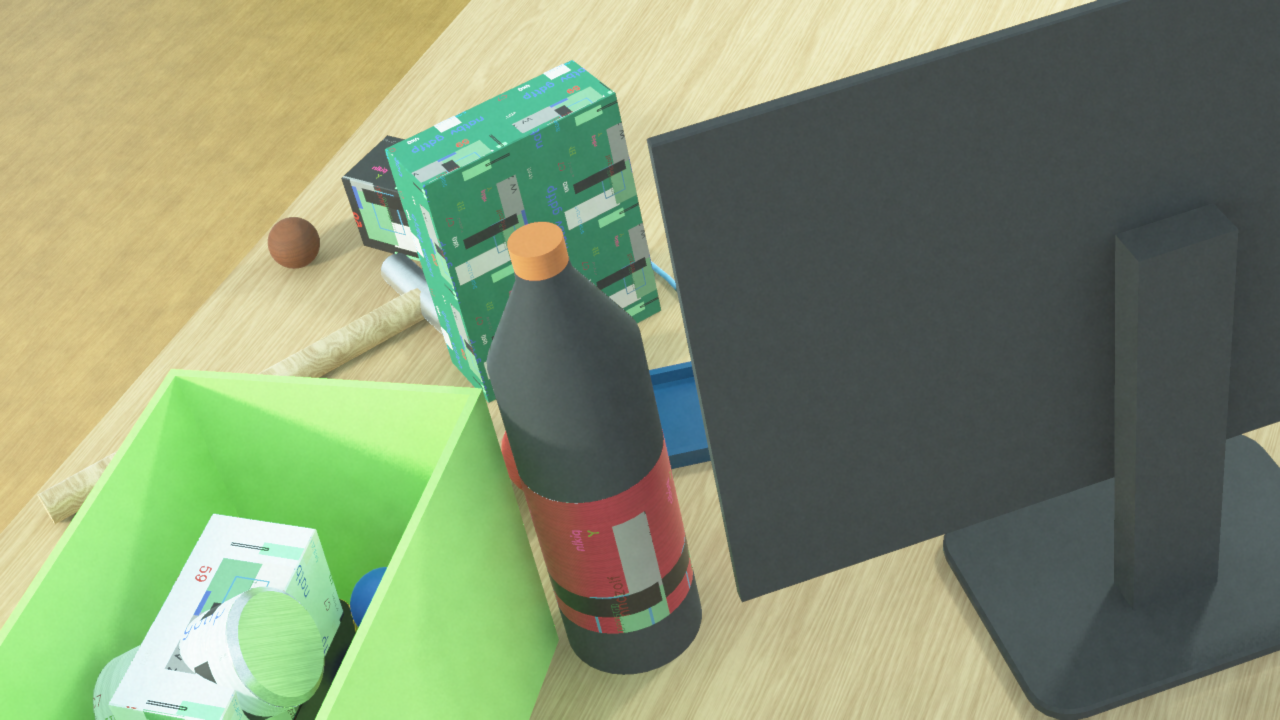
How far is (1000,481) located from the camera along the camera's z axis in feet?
3.378

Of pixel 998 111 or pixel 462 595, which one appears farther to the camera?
pixel 462 595

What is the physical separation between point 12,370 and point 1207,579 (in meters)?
2.217

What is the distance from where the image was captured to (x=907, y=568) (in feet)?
3.809

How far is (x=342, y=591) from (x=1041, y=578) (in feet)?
1.459

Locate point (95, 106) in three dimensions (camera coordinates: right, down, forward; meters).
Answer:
(-1.028, -0.478, 3.440)

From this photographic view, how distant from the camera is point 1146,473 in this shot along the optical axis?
3.344 ft

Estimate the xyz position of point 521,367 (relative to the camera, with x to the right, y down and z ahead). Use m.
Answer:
(-0.064, 0.004, 0.985)

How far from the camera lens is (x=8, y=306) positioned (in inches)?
118.05

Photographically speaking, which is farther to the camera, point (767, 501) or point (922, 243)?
point (767, 501)

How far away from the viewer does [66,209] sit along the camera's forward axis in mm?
3189

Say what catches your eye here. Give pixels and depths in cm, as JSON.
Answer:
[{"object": "ball", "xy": [293, 242], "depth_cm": 148.5}, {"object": "can", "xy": [243, 654], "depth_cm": 93.3}]

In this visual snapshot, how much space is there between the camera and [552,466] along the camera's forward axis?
1.018 meters

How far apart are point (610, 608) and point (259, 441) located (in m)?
0.234

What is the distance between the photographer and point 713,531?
3.981ft

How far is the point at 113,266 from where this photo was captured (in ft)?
9.953

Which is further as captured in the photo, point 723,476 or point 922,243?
point 723,476

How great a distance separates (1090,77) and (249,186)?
2.447m
